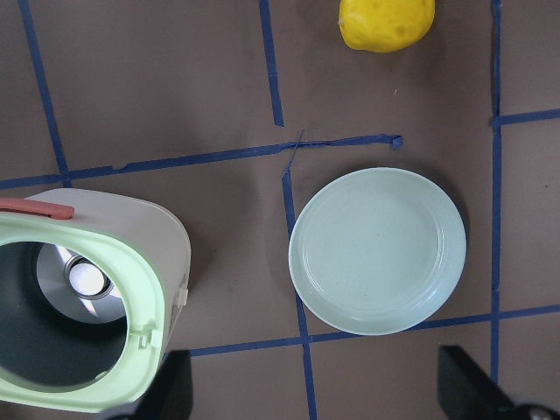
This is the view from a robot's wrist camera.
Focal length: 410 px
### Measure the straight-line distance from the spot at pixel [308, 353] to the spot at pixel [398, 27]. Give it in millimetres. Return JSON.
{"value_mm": 381}

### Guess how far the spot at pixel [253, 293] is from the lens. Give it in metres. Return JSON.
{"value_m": 0.490}

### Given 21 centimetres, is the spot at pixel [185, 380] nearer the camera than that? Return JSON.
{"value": true}

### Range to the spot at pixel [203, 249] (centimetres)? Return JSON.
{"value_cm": 47.6}

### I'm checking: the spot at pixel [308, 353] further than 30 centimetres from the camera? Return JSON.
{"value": true}

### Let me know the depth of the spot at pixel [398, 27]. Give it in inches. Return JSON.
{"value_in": 14.7}

